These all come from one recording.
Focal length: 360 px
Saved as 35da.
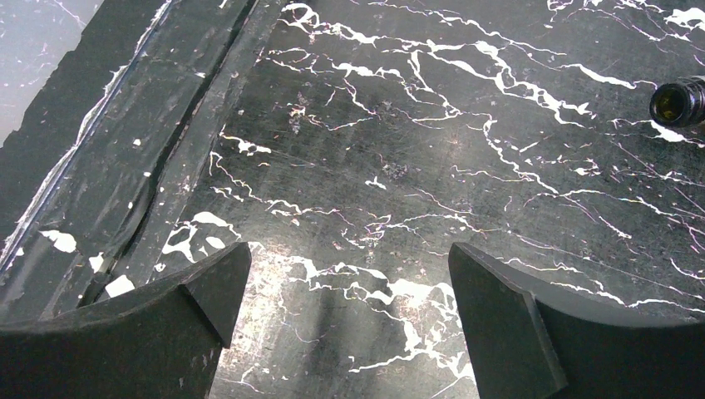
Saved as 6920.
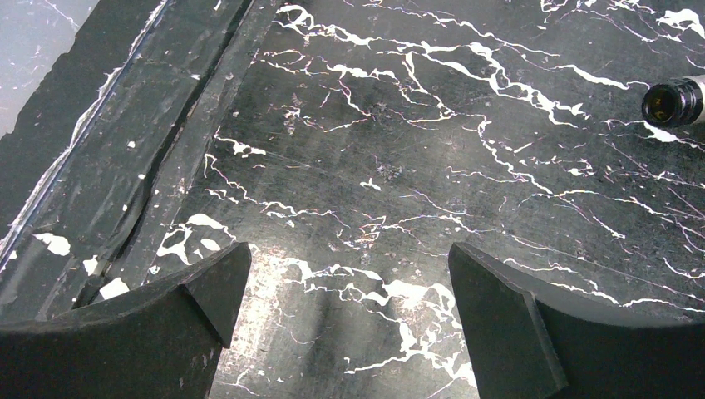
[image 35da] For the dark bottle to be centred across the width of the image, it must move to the left.
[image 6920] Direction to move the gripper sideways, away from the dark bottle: left.
